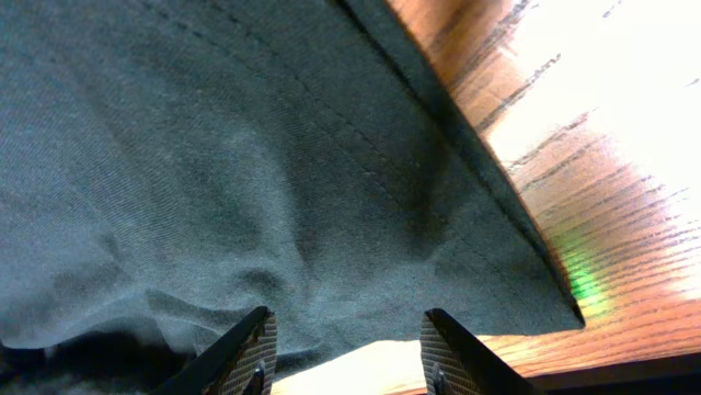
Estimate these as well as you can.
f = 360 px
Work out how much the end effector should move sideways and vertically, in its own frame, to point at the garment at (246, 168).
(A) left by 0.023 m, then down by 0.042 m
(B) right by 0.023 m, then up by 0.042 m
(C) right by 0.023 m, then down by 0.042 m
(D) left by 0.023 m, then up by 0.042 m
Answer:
D
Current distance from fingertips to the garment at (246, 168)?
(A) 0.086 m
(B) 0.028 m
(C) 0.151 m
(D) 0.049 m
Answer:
D
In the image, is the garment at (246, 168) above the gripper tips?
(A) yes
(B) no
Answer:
A
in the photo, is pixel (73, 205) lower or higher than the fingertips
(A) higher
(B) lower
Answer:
A
